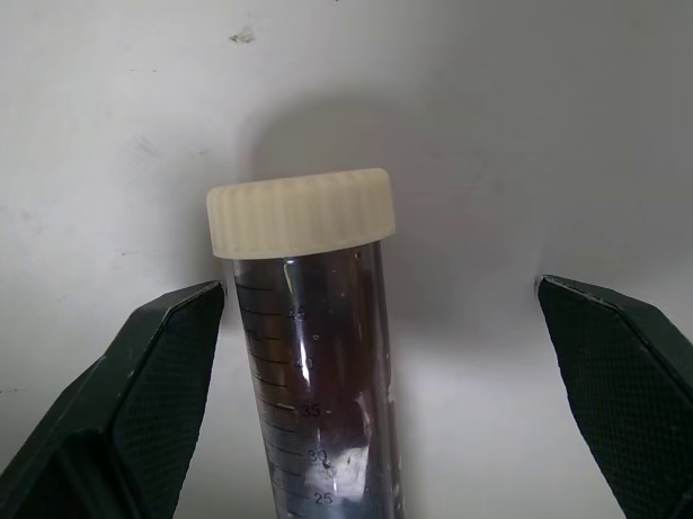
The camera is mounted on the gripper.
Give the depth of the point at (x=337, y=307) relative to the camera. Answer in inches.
About 3.1 inches

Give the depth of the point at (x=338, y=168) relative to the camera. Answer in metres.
About 0.094 metres

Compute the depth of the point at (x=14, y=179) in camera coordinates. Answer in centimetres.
About 9.5 centimetres

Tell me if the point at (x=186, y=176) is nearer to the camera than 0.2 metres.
Yes

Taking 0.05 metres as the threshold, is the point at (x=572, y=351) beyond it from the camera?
Yes

